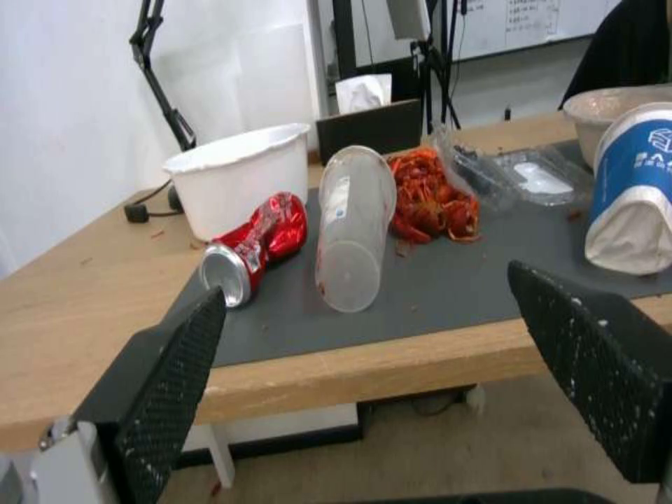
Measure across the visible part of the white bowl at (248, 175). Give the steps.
Real span ~ 19.0 cm
Opposite edges: (181, 202), (307, 153)
Apparent span = sqrt((307 - 181)**2 + (202 - 153)**2) = 135 px
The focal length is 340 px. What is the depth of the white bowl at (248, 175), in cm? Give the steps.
Distance = focal length * real span / apparent span = 340 * 19.0 / 135 = 47.9 cm
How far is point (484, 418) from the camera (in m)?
1.169
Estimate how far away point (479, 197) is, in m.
0.436
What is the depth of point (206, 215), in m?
0.480
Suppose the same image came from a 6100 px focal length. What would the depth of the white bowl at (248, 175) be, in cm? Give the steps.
Distance = focal length * real span / apparent span = 6100 * 19.0 / 135 = 858.5 cm
